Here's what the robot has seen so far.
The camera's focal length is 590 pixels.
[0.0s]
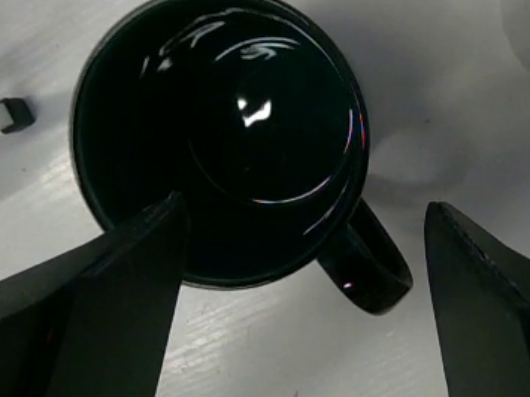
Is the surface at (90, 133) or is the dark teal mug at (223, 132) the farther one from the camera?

Of the surface at (90, 133) and the dark teal mug at (223, 132), the one with the larger depth is the dark teal mug at (223, 132).

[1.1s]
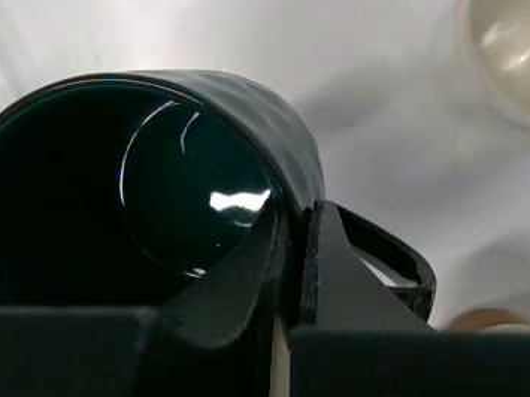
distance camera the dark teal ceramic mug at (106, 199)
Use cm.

Along the camera's viewing axis, the dark teal ceramic mug at (106, 199) is 19.3 centimeters out.

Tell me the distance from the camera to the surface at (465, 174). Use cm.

In this image, the depth of the surface at (465, 174) is roughly 32.0 centimeters.

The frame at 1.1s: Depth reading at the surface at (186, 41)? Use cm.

The surface at (186, 41) appears at a camera distance of 32.9 centimeters.

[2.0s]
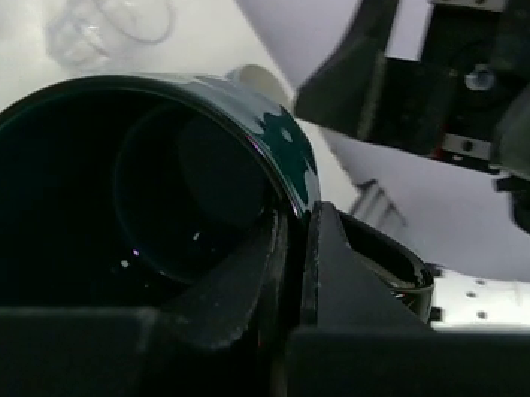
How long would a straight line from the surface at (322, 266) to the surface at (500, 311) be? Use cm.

As the crow flies, the surface at (322, 266) to the surface at (500, 311) is 48.6 centimeters.

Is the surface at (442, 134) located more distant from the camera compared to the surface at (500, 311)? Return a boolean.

False

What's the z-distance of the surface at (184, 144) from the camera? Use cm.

In this image, the depth of the surface at (184, 144) is roughly 20.0 centimeters.

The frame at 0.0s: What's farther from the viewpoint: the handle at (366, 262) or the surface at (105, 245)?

When the handle at (366, 262) and the surface at (105, 245) are compared by camera distance, the farther is the handle at (366, 262).

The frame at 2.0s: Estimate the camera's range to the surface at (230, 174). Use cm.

The distance from the camera to the surface at (230, 174) is 19.8 centimeters.

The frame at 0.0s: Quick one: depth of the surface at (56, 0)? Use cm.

The camera is separated from the surface at (56, 0) by 26.0 centimeters.

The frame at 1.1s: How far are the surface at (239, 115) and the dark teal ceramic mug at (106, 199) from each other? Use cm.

The Euclidean distance from the surface at (239, 115) to the dark teal ceramic mug at (106, 199) measures 7.7 centimeters.

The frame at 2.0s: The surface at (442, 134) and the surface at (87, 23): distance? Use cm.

Taking depth into account, the surface at (442, 134) and the surface at (87, 23) are 32.8 centimeters apart.

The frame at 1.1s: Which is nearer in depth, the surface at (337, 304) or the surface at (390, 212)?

Between the surface at (337, 304) and the surface at (390, 212), the one more in the foreground is the surface at (337, 304).

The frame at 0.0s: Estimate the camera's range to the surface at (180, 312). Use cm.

From where the picture was taken, the surface at (180, 312) is about 27.7 centimeters away.

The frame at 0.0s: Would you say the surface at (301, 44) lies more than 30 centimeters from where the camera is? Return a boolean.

False

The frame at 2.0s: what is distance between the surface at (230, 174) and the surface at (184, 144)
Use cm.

A straight line from the surface at (230, 174) to the surface at (184, 144) would be 1.9 centimeters long.

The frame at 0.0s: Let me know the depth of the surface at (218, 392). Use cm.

The image puts the surface at (218, 392) at a depth of 28.1 centimeters.

